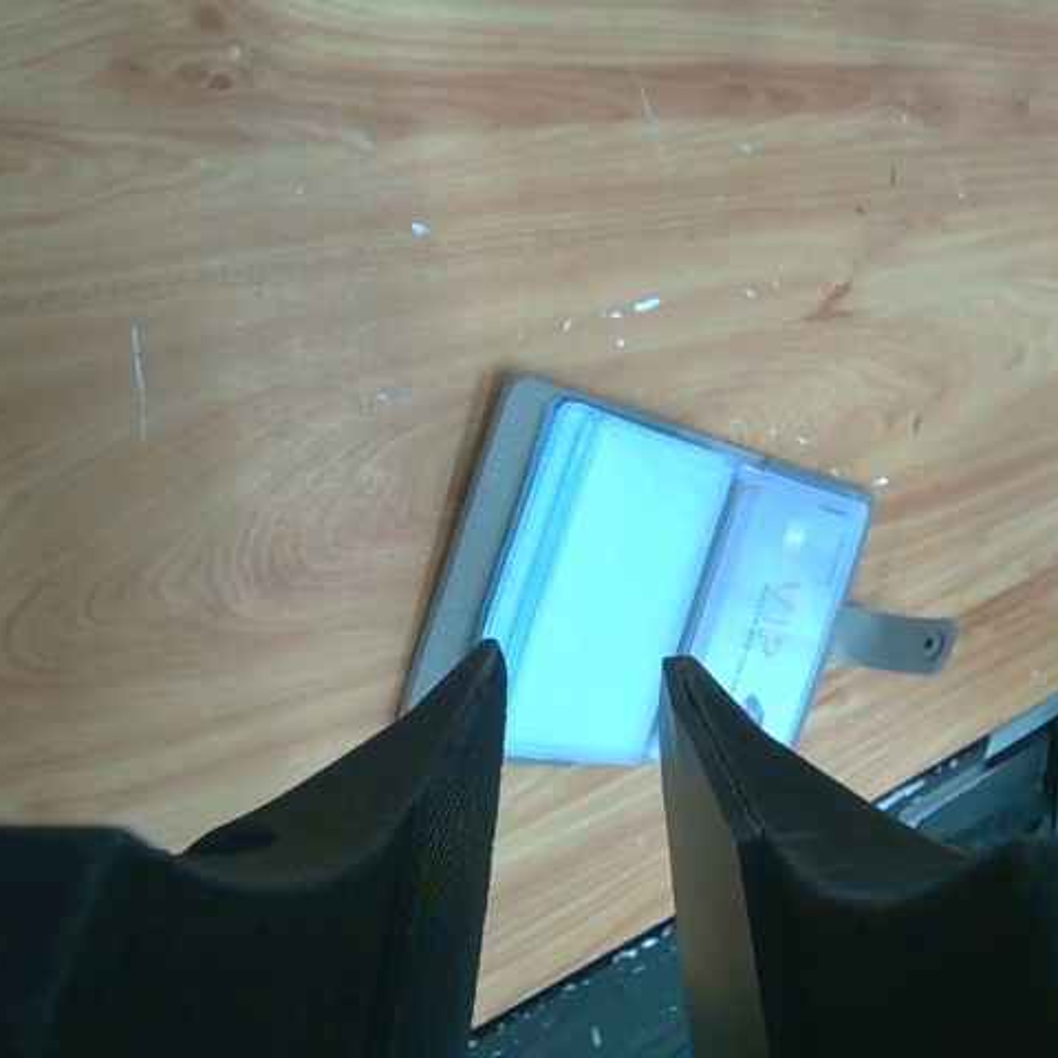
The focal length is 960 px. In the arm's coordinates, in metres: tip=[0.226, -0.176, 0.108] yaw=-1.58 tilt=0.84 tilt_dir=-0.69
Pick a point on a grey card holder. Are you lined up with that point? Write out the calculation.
Grey card holder: pixel (651, 545)
Going straight down, the gripper lands at: (348, 527)
Offset right in the picture ≈ 0.083 m
Offset up in the picture ≈ -0.013 m
Picture right, in the arm's axes = (cos(yaw), sin(yaw)) = (cos(-1.58), sin(-1.58)) = (-0.009, -1.000)
Picture up, in the arm's axes = (-sin(yaw), cos(yaw)) = (1.000, -0.009)
Move = offset right · picture right + offset up · picture up = 0.083 · (-0.009, -1.000) + (-0.013) · (1.000, -0.009) = (-0.014, -0.083) m
Goal = tip + move = (0.226, -0.176) + (-0.014, -0.083) = (0.212, -0.259) m
Length of the move = √((-0.014)² + (-0.083)²) = 0.084 m
Lined up (within 0.02 m)? 0.084 ≥ 0.02, so no
